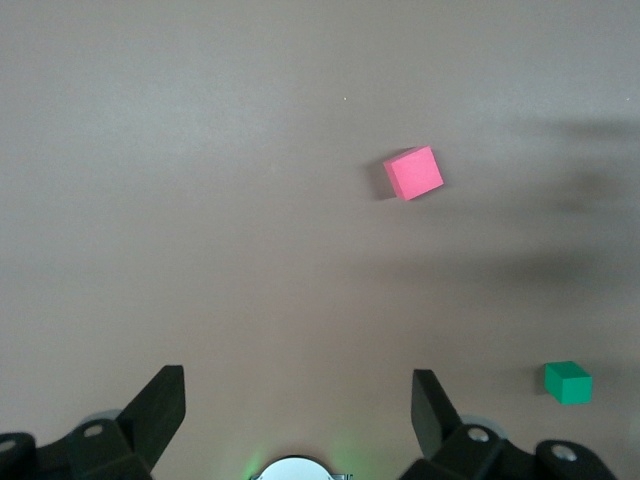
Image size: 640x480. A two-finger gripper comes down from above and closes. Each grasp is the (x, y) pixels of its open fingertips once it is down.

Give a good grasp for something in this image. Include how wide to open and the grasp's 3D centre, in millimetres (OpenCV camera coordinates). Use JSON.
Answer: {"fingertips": [[404, 201], [422, 143]], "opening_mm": 90, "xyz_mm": [136, -108, 585]}

